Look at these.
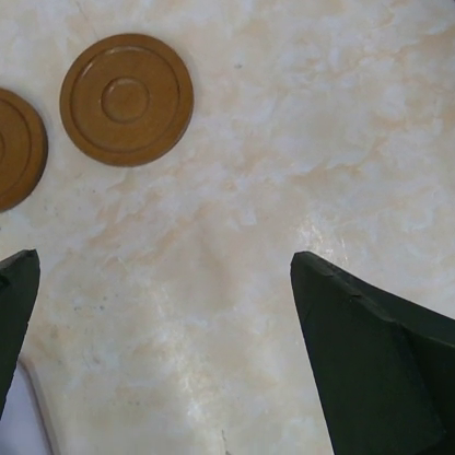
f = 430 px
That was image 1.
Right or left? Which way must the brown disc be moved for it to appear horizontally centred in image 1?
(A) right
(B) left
A
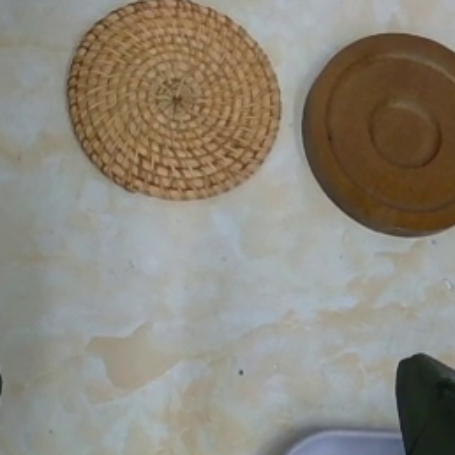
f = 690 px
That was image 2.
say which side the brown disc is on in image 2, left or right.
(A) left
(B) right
B
